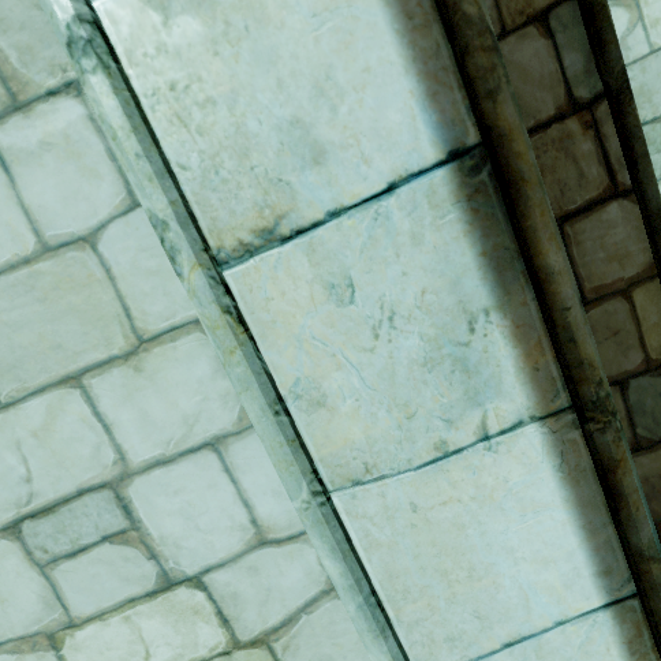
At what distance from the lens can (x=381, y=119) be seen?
2.68 ft

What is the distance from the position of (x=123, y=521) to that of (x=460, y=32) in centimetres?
150

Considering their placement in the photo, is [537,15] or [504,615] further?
[537,15]

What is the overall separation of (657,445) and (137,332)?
230 centimetres

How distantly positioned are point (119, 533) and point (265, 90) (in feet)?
4.24

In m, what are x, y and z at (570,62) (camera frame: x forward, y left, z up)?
(1.73, -0.96, 1.08)

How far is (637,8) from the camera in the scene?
2321 mm

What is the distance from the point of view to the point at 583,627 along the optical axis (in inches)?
40.4

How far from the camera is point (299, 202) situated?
0.85 meters

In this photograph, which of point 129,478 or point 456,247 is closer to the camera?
point 456,247

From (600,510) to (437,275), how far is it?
0.66m

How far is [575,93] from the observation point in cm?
175

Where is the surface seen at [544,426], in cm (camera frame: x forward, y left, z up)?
(93, -46, -21)

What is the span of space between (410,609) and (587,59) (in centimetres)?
207

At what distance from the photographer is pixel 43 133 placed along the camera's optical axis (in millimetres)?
1131

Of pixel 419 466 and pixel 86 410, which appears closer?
pixel 419 466

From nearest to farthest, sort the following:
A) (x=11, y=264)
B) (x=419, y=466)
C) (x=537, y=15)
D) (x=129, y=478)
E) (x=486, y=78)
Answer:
(x=486, y=78) → (x=419, y=466) → (x=11, y=264) → (x=129, y=478) → (x=537, y=15)

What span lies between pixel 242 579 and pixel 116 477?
50cm

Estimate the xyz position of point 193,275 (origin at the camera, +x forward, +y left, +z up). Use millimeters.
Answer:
(838, 260, 105)

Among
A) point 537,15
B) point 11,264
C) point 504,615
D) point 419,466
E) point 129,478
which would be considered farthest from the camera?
point 537,15

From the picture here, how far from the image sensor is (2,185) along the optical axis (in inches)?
45.5

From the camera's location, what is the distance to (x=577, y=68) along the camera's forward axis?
1.73 m

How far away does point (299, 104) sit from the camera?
81 cm
